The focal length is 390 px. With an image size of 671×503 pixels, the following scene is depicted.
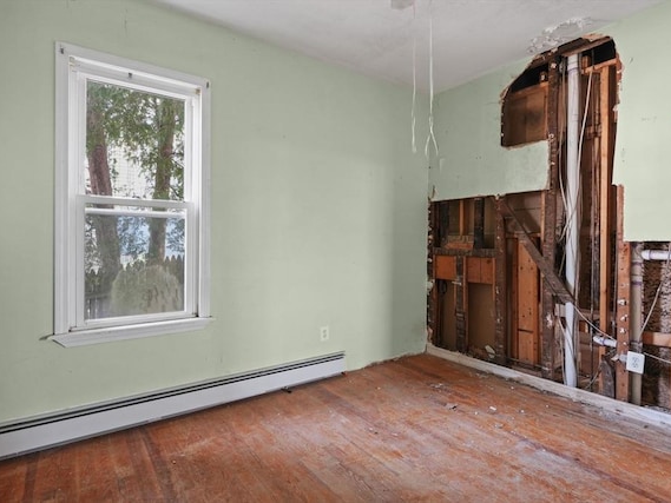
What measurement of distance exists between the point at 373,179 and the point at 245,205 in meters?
1.27

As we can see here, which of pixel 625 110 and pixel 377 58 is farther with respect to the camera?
pixel 377 58

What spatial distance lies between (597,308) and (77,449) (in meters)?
3.46

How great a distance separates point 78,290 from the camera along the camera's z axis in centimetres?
224

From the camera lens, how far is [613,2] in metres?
2.46

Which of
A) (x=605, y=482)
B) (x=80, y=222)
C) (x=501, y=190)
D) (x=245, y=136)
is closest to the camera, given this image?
(x=605, y=482)

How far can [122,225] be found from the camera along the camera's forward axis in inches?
94.3

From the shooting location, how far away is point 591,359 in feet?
9.71

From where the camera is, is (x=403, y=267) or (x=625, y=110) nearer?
(x=625, y=110)

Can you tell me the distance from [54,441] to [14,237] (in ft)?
3.69

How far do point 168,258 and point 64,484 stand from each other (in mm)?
1306

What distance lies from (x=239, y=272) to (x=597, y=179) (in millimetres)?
2666

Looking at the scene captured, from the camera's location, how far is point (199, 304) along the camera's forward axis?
264 centimetres

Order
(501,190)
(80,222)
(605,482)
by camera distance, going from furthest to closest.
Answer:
1. (501,190)
2. (80,222)
3. (605,482)

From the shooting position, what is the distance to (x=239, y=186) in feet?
9.13

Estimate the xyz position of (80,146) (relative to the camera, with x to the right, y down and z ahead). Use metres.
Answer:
(-1.48, -0.61, 2.25)

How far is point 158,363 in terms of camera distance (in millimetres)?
2481

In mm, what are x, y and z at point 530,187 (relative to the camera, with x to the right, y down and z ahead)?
(1580, -519, 3232)

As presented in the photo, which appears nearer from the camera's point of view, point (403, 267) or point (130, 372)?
point (130, 372)

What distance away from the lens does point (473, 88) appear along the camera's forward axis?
3615 mm

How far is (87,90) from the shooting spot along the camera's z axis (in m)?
2.28

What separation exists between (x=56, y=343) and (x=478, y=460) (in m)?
2.38

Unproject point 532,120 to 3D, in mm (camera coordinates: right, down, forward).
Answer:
(1642, -1093, 3317)
